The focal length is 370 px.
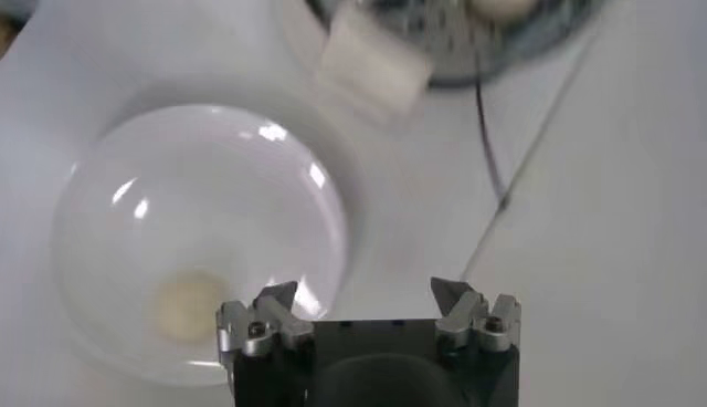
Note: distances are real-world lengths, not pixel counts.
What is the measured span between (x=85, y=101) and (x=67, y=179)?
0.088 meters

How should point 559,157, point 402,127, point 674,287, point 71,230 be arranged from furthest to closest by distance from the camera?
point 674,287 > point 559,157 > point 402,127 > point 71,230

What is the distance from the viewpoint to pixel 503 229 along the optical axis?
0.549 meters

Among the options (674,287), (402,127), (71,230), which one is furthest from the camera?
(674,287)

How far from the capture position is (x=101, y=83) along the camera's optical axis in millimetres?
388

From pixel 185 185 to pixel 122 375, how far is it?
231 mm

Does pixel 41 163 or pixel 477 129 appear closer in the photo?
pixel 41 163

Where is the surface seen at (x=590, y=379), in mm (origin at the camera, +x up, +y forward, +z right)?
(-296, 629, 409)

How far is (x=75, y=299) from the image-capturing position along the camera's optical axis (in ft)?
1.278

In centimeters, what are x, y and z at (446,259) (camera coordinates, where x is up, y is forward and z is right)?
(-7.1, 53.1, 13.2)

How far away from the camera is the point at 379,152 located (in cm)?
48.9

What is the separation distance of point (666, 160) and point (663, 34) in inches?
8.22

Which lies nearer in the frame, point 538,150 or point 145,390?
point 145,390

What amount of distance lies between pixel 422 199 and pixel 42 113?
0.450 m

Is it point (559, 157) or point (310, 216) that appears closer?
point (310, 216)

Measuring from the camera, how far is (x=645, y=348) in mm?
660

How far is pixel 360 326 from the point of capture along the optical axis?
6.27 inches

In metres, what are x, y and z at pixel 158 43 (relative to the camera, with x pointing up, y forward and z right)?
(0.185, 0.401, -0.220)

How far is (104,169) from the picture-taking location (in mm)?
379

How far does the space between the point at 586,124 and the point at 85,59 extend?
68.3 centimetres

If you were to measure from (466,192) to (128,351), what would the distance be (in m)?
0.475

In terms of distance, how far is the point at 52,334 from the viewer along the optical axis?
39.3 cm

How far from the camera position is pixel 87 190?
14.84 inches
